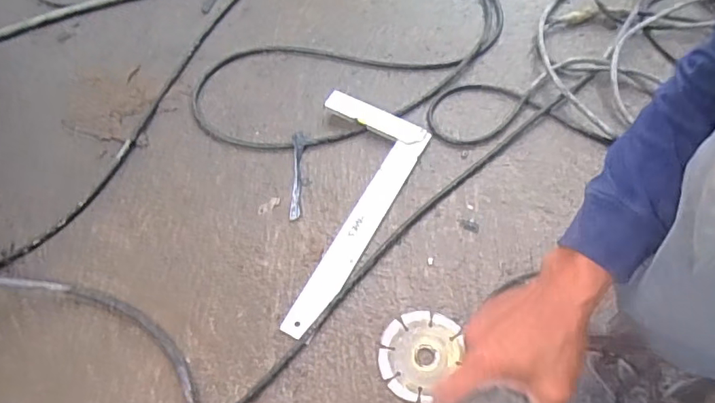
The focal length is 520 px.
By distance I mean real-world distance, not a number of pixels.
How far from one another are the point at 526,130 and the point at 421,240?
0.822 feet

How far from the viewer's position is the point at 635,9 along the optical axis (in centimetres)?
90.3

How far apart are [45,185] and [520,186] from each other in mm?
683

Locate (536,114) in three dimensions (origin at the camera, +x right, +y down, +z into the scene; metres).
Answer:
(0.275, -0.134, 0.790)

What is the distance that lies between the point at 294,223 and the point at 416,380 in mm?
260

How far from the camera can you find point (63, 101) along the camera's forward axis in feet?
2.751

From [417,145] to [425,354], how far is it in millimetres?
306

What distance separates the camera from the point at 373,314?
0.629 meters

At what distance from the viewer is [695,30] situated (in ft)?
2.867

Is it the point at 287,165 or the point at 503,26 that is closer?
the point at 287,165

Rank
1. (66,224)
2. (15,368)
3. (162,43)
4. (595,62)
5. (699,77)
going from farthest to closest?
1. (162,43)
2. (595,62)
3. (66,224)
4. (15,368)
5. (699,77)

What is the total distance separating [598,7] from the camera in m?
0.903

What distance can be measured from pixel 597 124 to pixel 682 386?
1.327 feet

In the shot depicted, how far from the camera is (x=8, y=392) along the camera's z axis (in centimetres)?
59.6

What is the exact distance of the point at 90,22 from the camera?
95.6 cm

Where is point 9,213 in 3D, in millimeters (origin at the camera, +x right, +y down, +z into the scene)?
(-487, 17, 720)

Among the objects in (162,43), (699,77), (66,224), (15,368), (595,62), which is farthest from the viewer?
(162,43)

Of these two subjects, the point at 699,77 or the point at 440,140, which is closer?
the point at 699,77

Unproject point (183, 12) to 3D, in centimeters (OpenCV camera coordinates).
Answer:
(-32.5, -35.1, 95.9)

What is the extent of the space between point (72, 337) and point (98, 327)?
32 mm

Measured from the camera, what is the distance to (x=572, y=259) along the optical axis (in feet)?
1.361

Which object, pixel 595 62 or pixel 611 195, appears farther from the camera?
pixel 595 62

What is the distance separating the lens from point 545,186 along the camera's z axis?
724 mm
